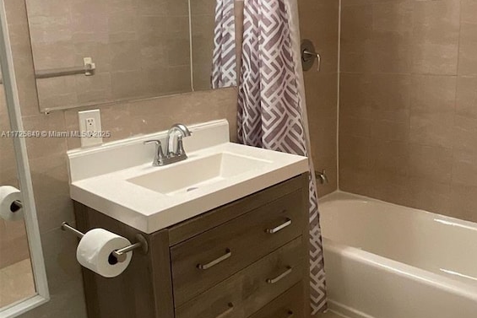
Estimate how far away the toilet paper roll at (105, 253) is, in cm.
127.9
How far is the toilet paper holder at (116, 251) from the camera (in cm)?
130.1
